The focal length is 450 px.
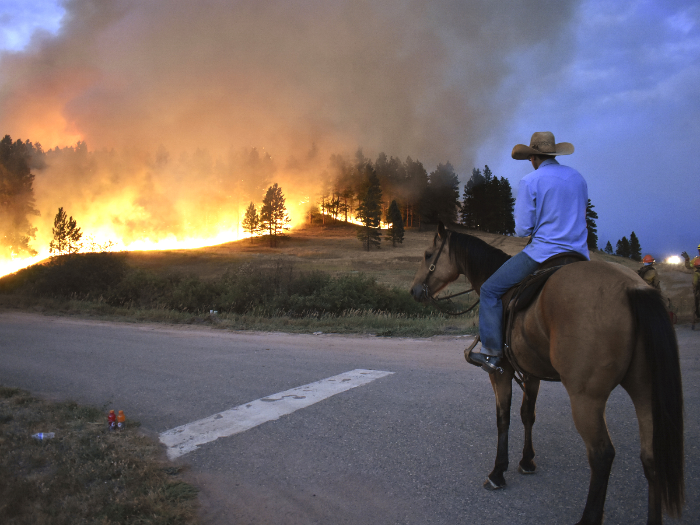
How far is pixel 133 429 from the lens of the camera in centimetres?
527

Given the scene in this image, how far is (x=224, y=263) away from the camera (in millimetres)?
50339

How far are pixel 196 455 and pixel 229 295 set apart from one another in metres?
16.2

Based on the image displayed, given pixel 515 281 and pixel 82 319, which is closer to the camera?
pixel 515 281

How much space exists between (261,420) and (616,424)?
4019 mm

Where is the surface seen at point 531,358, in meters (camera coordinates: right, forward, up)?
(1.44, 3.59, -0.77)

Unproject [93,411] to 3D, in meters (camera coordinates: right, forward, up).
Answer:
(-3.42, 5.84, -1.99)

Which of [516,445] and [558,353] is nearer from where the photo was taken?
[558,353]

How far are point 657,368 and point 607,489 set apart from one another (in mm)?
1410

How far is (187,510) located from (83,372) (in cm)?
623

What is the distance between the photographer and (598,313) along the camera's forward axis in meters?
2.96

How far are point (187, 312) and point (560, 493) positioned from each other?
1725 centimetres

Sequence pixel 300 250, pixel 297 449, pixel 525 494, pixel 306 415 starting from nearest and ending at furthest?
pixel 525 494, pixel 297 449, pixel 306 415, pixel 300 250

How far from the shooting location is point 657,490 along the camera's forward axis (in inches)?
114

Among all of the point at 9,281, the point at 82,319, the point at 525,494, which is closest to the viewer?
the point at 525,494

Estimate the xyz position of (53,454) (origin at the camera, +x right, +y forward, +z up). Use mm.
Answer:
(-3088, 4541, -1997)

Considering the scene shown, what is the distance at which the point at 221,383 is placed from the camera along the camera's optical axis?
722cm

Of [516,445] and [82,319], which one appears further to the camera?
[82,319]

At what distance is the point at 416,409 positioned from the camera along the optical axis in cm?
569

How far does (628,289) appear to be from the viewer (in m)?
2.95

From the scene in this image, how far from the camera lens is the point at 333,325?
1529 cm

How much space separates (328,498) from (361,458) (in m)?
0.74

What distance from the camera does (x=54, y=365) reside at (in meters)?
8.95
